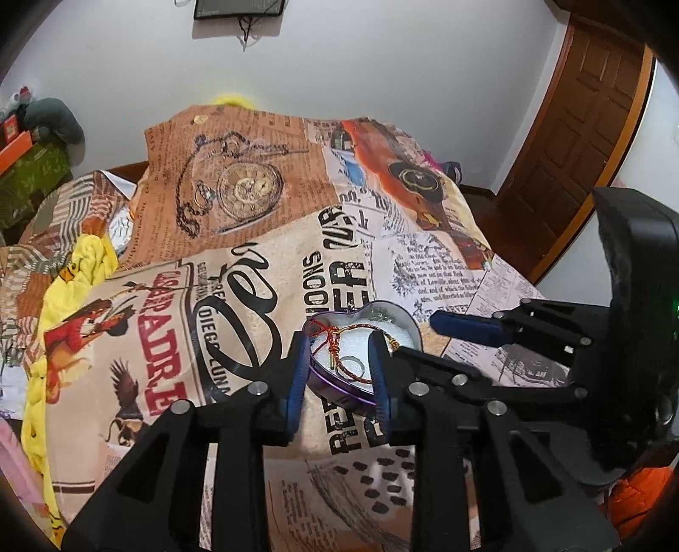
Query: From the camera, how far is the spot at (516, 198)? A rough figure will do.
Result: 1.70 meters
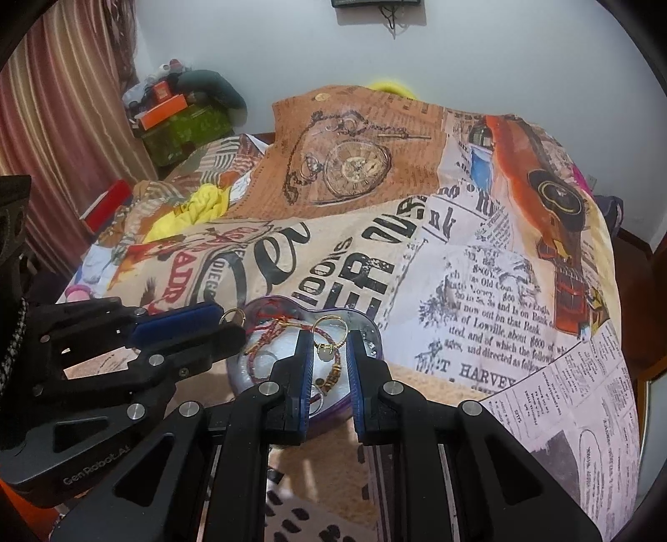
Query: From the camera, how far is the spot at (281, 379)? A rough figure will do.
Result: 0.09 meters
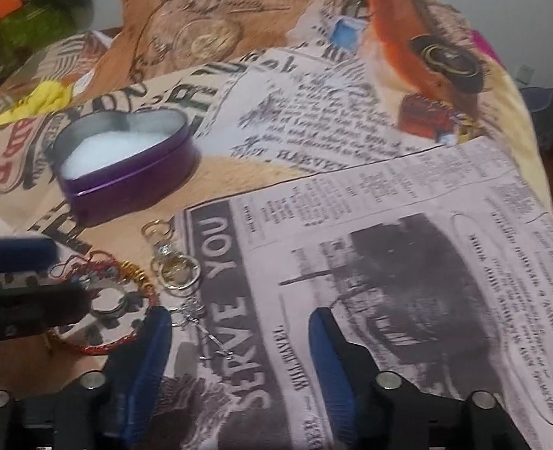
Query: From the camera, how far is the spot at (342, 183)? A rough figure will do.
Result: 0.21 meters
